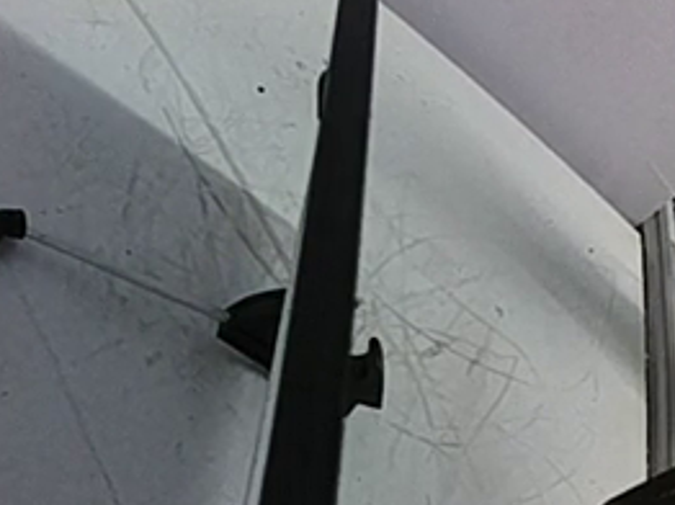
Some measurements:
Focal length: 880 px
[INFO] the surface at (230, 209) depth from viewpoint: 39.4 centimetres
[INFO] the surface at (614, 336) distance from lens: 55.6 centimetres
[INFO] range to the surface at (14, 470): 25.7 centimetres
